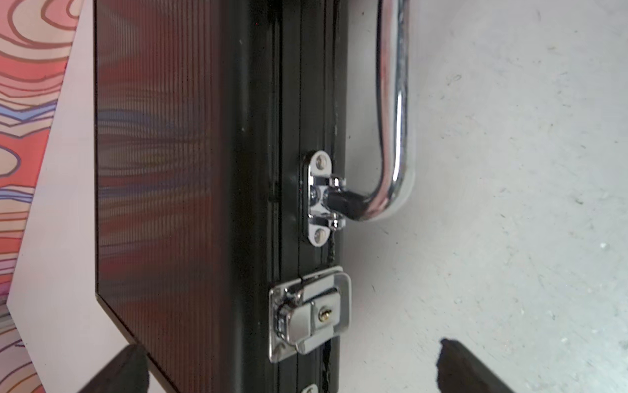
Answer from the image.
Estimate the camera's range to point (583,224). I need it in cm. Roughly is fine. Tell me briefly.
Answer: From the viewpoint of this photo, point (583,224) is 17 cm away.
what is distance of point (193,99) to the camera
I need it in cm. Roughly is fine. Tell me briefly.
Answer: The distance between the lens and point (193,99) is 13 cm.
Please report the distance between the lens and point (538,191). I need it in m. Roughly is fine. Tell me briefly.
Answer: Point (538,191) sits 0.17 m from the camera.
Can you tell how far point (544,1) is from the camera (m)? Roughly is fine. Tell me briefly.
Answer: From where the picture was taken, point (544,1) is about 0.16 m away.
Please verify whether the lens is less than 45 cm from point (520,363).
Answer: yes
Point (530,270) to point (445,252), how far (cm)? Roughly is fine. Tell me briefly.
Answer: The distance from point (530,270) to point (445,252) is 4 cm.
